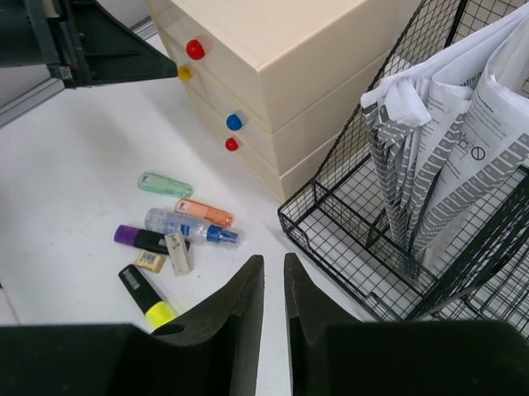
The blue cap located at (216, 235) is to the right of the end effector, true? (yes/no) -> No.
The yellow cap located at (158, 315) is to the right of the end effector, true? (yes/no) -> No.
Give the along-axis distance from the fingertip plane to the blue cap located at (216, 235). Use cm. -> 19.4 centimetres.
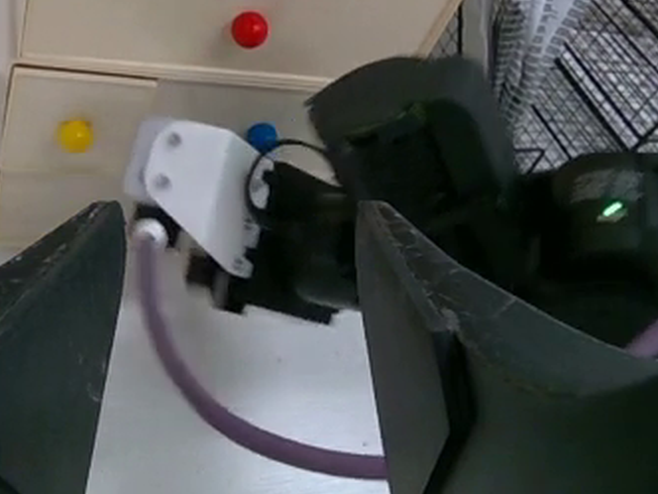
The drawer located at (46, 100) is to the right of the end effector, true? (yes/no) -> No.
The yellow knob located at (72, 131) is to the right of the end effector, true? (yes/no) -> No.
Give the along-axis distance from the fingertip plane to the drawer located at (46, 100). Use cm. -> 18.6 centimetres.
